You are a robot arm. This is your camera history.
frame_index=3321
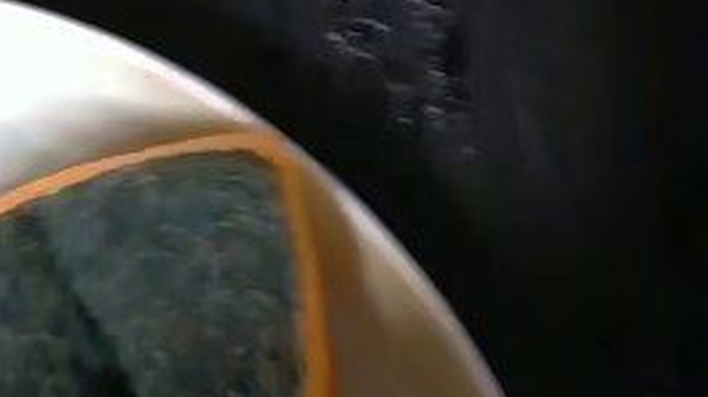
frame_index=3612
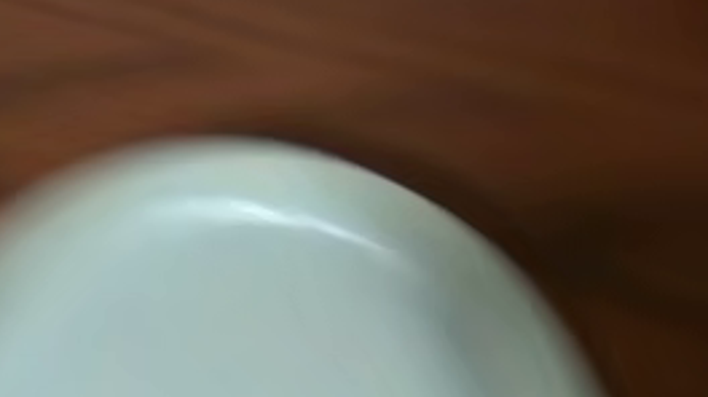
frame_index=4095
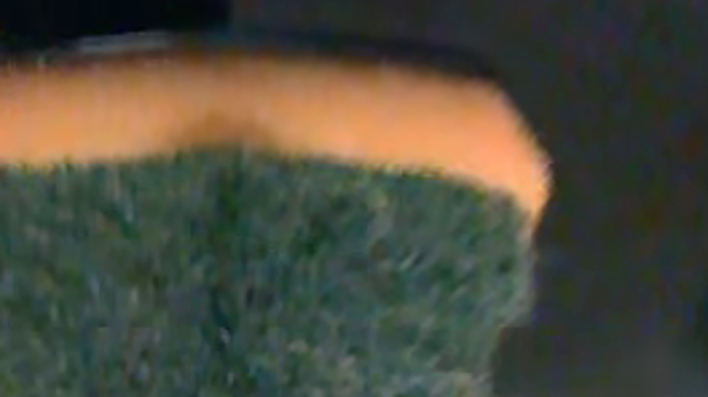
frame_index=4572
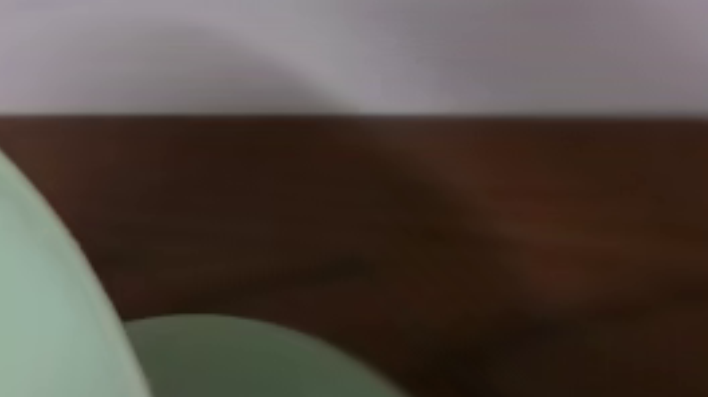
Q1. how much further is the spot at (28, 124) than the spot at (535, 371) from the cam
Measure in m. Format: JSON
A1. {"estimate_m": 0.078}

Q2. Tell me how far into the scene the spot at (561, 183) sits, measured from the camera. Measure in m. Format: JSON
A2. {"estimate_m": 0.336}

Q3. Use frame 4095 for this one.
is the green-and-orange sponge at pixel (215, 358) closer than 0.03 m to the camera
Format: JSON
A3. {"estimate": false}

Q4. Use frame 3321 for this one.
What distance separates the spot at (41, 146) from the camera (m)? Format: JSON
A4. {"estimate_m": 0.113}

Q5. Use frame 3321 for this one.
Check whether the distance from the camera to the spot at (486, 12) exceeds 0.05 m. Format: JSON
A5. {"estimate": true}

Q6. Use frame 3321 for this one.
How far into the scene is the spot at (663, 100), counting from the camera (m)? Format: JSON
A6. {"estimate_m": 0.123}

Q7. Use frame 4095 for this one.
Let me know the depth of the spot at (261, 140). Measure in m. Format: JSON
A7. {"estimate_m": 0.068}

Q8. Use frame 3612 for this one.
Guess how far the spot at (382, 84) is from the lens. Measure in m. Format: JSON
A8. {"estimate_m": 0.264}

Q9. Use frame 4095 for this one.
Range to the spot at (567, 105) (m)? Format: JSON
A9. {"estimate_m": 0.104}

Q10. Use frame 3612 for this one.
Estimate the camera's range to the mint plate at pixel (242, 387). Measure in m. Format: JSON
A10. {"estimate_m": 0.231}

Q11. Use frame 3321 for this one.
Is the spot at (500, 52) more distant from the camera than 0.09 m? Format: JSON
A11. {"estimate": true}

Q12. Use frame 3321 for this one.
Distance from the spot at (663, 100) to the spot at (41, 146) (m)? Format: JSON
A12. {"estimate_m": 0.081}

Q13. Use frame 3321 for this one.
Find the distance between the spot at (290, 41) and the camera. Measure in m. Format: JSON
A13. {"estimate_m": 0.121}

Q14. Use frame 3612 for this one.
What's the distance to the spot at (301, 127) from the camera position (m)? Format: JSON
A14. {"estimate_m": 0.260}

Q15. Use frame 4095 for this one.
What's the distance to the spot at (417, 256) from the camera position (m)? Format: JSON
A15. {"estimate_m": 0.074}

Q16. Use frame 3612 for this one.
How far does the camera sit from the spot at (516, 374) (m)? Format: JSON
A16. {"estimate_m": 0.231}

